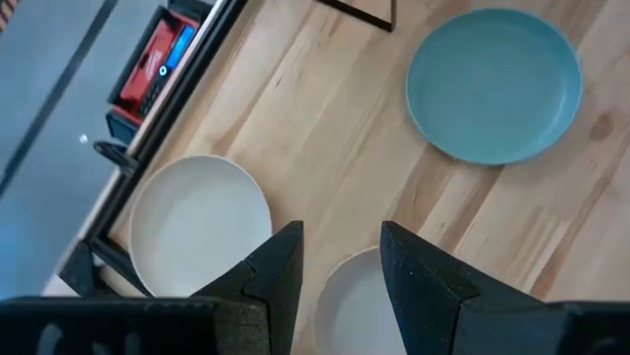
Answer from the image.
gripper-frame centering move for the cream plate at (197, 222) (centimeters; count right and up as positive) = [-17.4, -14.6]
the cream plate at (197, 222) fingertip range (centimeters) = 36.9
